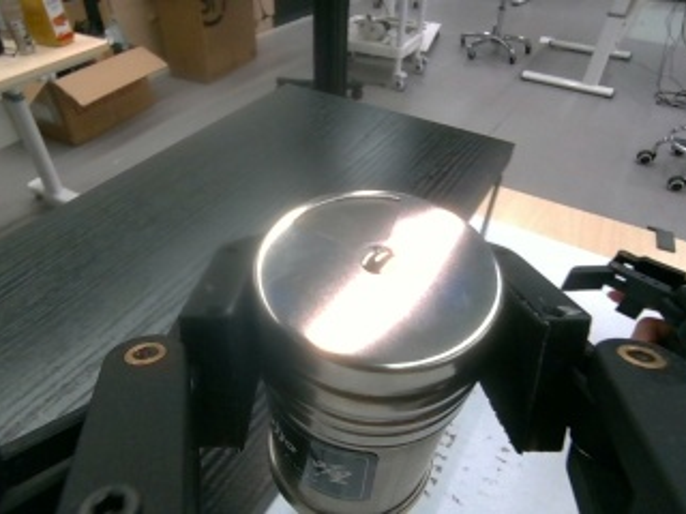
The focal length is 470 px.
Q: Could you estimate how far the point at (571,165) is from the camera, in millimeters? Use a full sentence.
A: From the lens, the point at (571,165) is about 2059 mm away.
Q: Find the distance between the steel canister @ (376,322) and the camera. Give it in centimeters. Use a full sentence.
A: Seen from the camera, the steel canister @ (376,322) lies at a depth of 6.0 cm.
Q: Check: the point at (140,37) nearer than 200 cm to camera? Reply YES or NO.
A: NO
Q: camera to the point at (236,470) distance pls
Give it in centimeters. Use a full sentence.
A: The camera is separated from the point at (236,470) by 15.3 cm.
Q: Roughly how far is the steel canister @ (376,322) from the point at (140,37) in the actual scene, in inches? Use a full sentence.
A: The steel canister @ (376,322) and the point at (140,37) are 110.3 in apart.
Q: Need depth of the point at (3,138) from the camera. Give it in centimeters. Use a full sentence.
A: Looking through the camera, the point at (3,138) is about 147.0 cm away.
